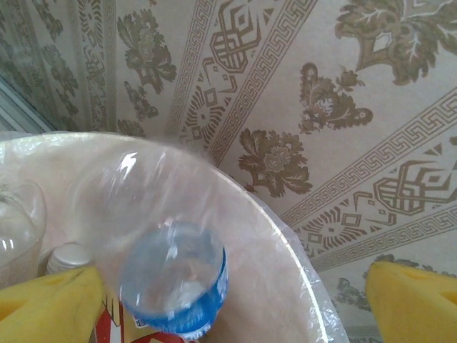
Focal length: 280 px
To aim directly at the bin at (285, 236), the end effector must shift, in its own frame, down.
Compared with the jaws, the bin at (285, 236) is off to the right.
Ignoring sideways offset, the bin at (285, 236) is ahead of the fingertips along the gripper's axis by 7.8 cm.
